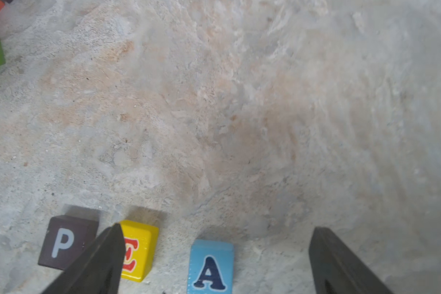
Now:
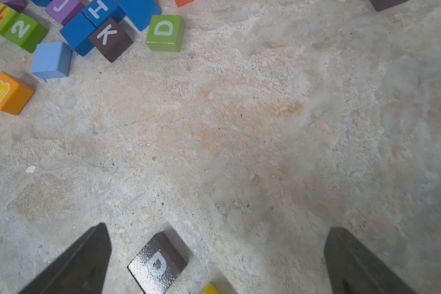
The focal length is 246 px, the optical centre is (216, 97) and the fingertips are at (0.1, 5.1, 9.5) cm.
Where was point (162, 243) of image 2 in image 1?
[63, 220]
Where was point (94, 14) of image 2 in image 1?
out of view
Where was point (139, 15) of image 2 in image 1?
out of view
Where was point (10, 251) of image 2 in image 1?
out of view
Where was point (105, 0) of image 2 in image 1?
out of view
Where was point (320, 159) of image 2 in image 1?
[163, 70]
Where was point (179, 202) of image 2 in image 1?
[68, 181]
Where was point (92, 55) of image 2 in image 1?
out of view
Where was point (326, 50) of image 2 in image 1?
out of view
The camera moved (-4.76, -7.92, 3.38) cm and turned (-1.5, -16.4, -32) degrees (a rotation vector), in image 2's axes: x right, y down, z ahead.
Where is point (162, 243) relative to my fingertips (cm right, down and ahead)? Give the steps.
Match in image 1: (63, 220)
Lens distortion: small
With the camera's turn undone = (63, 220) rotated by (1.5, 16.4, 32) degrees = (114, 128)
Shift in y = 128 − 243 = -115 px
Pixels from centre = 128 − 97 = 31 px
Depth = (focal length × move down − pixels from centre × move ahead) ÷ shift = (246 × (-7.92) − 31 × 3.38) ÷ (-115) = (-1948.32 − 104.78) ÷ (-115) = -2053.1 ÷ (-115) = 17.9 cm
Right of the camera ≈ -3.9 cm
Down from the camera ≈ 9.9 cm
Offset = (right, down, depth) − fingertips = (-3.9, 9.9, 17.9) − (0.1, 5.1, 9.5) = (-4.0, 4.8, 8.4) cm
Between the fingers? no
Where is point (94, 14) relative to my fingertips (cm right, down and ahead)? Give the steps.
Match in image 1: out of view, so can't triangulate
Depth by eye ≈ 25.4 cm
Right of the camera ≈ -12.6 cm
Down from the camera ≈ -8.0 cm
Offset = (right, down, depth) − fingertips = (-12.6, -8.0, 25.4) − (0.1, 5.1, 9.5) = (-12.7, -13.1, 15.9) cm
Between the fingers? no
